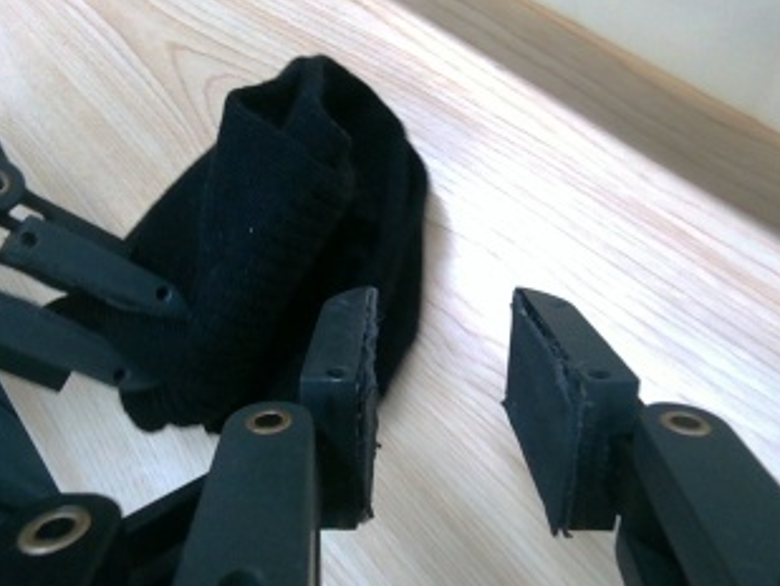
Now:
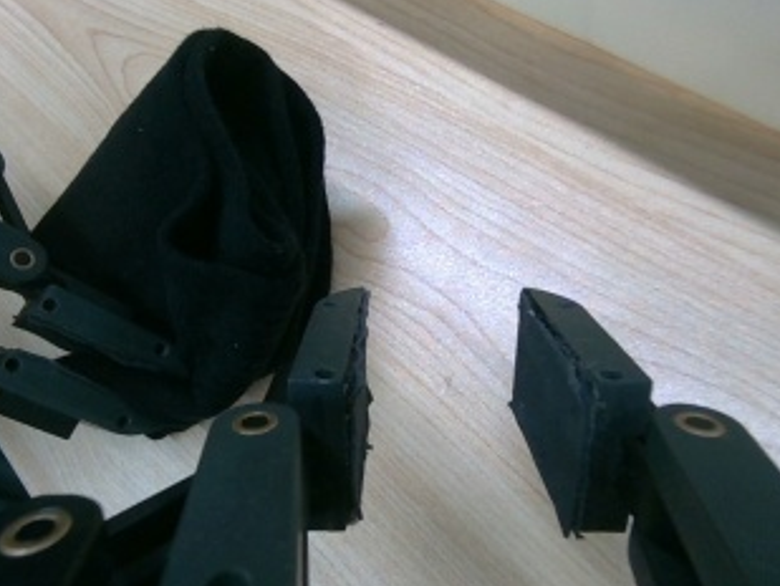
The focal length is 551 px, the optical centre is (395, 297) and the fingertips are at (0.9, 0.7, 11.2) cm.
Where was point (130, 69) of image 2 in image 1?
[212, 91]
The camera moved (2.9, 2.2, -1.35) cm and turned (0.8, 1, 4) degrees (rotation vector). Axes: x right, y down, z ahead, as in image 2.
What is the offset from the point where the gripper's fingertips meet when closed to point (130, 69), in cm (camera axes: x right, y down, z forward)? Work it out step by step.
Match in image 1: (212, 91)
Lens distortion: small
Without the rotation = (212, 91) rotated by (-0.8, -1, -4) degrees = (188, 112)
Parallax in x = 188 − 130 = 58 px
Pixels from centre = 188 − 395 = -207 px
Depth = (focal length × move right − pixels from centre × move ahead) / parallax = (551 × 2.9 − (-207) × (-1.35)) / 58 = (1597.9 − 279.45) / 58 = 1318.45 / 58 = 22.7 cm
Right of the camera = (x − centre x) × depth / focal length = (130 − 395) × 22.7 / 551 = -10.9 cm
Down from the camera = (y − centre y) × depth / focal length = (69 − 297) × 22.7 / 551 = -9.4 cm
From the fingertips = (right, down, depth) − fingertips = (-10.9, -9.4, 22.7) − (0.9, 0.7, 11.2) = (-11.8, -10.1, 11.5) cm
Is that point where the fingertips would close? no
